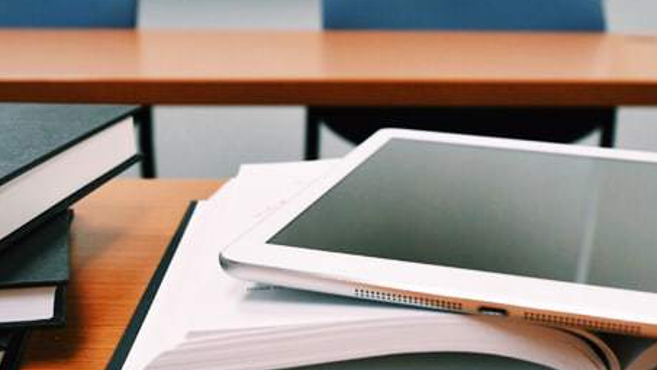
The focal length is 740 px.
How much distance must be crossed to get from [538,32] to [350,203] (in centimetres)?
112

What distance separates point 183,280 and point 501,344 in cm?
17

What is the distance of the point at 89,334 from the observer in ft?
1.25

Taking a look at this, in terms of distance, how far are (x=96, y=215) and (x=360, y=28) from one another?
103 centimetres

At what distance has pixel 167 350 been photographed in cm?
32

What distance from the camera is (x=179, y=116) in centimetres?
234

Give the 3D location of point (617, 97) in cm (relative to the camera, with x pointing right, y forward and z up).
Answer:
(33, 86, 10)

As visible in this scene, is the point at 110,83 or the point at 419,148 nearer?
the point at 419,148

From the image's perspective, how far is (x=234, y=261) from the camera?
1.07 feet

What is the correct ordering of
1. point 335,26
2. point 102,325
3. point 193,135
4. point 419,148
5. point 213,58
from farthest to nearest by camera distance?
point 193,135 → point 335,26 → point 213,58 → point 419,148 → point 102,325

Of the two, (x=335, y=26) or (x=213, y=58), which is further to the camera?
(x=335, y=26)

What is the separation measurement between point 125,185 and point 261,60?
406 mm

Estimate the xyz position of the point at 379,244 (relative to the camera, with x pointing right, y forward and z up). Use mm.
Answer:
(23, 341, -27)

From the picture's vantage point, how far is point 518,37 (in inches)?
50.7

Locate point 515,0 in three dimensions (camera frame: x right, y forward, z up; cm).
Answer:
(38, 151, 37)

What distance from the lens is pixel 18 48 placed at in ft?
3.57

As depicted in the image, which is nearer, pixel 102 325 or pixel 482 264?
pixel 482 264

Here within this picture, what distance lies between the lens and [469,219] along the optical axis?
37 centimetres

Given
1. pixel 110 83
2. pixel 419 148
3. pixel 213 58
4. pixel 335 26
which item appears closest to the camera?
pixel 419 148

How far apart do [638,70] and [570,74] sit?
0.11 m

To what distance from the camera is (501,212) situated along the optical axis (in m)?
0.38

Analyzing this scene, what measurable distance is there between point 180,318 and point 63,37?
1001 mm

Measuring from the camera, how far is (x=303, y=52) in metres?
1.07
